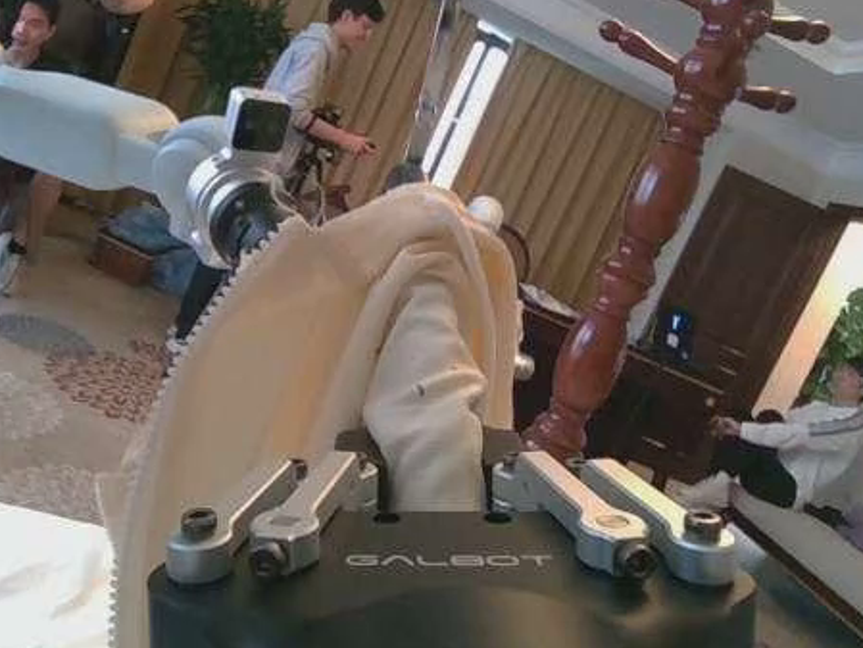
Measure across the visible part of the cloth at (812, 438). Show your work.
Actual size: about 36.9 cm
Opposite edges: (790, 410), (840, 473)
Apparent size = sqrt((840 - 790)^2 + (473 - 410)^2) = 80 px
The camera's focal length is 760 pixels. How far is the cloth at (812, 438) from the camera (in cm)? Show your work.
Distance = focal length * actual size / apparent size = 760 * 36.9 / 80 = 350.6 cm
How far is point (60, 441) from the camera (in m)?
2.077
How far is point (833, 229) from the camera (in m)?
4.773
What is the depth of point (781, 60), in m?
3.963
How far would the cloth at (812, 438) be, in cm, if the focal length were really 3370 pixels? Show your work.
Distance = focal length * actual size / apparent size = 3370 * 36.9 / 80 = 1554.4 cm
